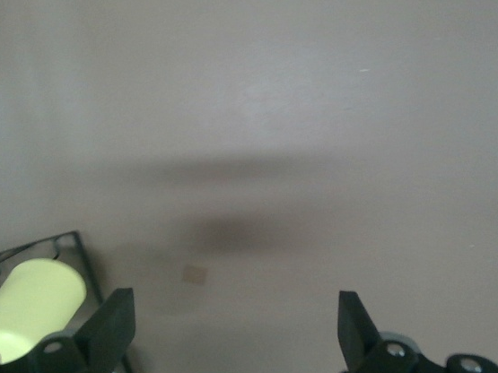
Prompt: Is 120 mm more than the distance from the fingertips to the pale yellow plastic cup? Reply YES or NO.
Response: NO

